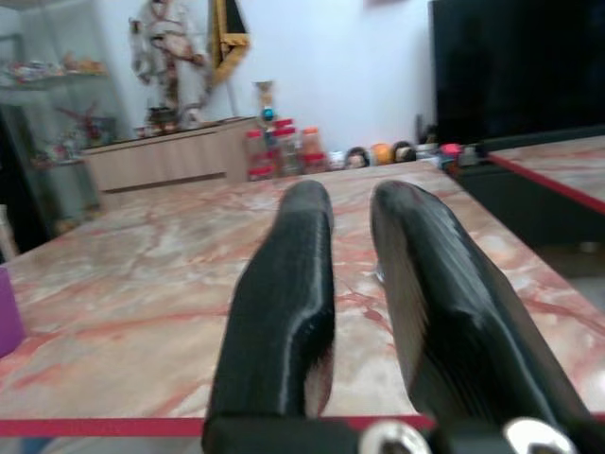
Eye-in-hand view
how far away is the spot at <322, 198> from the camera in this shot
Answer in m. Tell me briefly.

Roughly 0.089 meters from the viewpoint.

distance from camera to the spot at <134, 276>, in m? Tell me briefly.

Around 0.497 meters.

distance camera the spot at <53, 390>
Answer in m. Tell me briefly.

0.291 meters from the camera.

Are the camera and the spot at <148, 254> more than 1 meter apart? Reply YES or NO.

NO

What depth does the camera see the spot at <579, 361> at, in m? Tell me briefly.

About 0.238 meters from the camera.

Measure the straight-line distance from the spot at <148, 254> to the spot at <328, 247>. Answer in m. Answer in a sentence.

They're about 0.559 meters apart.

